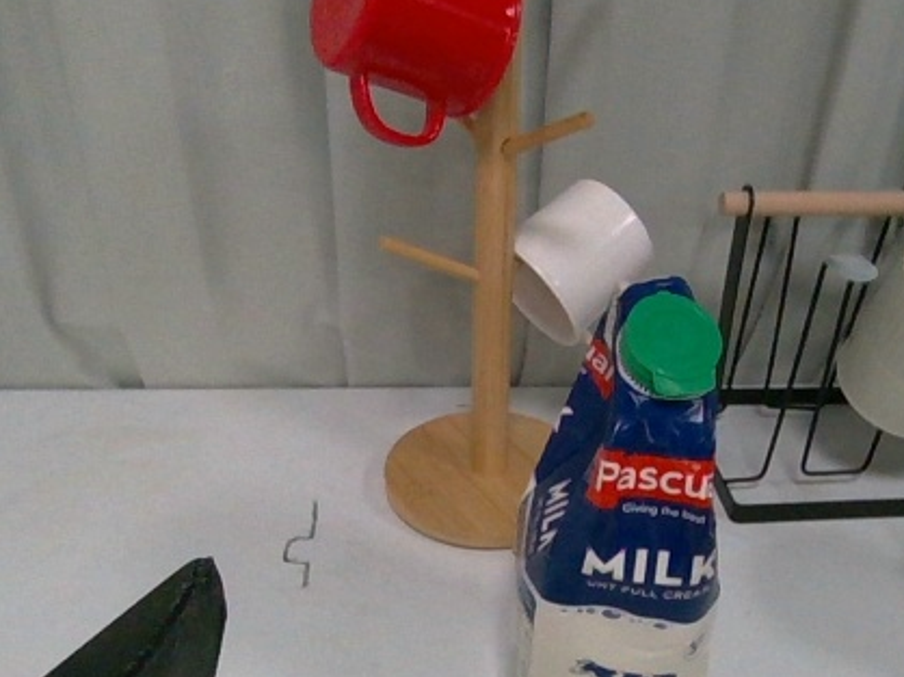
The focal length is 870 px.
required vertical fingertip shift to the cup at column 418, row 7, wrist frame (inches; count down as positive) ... -1
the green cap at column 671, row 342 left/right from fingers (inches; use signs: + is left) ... -2
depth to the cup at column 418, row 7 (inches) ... 14
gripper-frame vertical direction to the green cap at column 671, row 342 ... down
